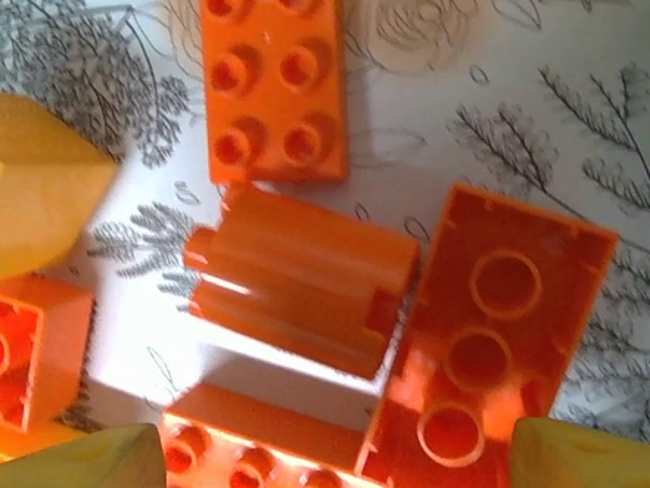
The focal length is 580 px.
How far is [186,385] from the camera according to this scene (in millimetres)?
152

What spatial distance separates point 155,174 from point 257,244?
0.05m

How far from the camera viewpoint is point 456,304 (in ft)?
0.38

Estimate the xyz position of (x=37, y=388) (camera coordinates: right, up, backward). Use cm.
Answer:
(-6.8, -3.4, -13.7)

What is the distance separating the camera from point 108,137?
149 mm

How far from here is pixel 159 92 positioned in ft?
0.47

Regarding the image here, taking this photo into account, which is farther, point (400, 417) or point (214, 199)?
point (214, 199)

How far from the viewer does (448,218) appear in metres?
0.11

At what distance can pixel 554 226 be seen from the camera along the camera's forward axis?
10.8 cm

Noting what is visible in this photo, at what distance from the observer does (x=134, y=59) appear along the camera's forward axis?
144 mm

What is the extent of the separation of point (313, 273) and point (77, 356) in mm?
79

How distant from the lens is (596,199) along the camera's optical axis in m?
0.12

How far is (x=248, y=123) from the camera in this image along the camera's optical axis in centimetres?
12.8

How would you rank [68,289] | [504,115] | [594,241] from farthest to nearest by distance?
[68,289] → [504,115] → [594,241]

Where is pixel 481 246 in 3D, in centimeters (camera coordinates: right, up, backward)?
(3.0, -0.1, -11.2)

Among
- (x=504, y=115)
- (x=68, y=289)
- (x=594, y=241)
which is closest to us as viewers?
(x=594, y=241)

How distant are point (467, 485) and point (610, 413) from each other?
0.04 meters

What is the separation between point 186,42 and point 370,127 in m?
0.05

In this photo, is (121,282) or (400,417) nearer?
(400,417)

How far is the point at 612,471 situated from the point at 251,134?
0.09m

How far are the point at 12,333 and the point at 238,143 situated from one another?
0.07m

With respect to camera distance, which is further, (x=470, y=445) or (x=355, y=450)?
(x=355, y=450)

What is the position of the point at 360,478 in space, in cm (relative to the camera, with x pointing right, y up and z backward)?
(0.7, -4.9, -12.2)
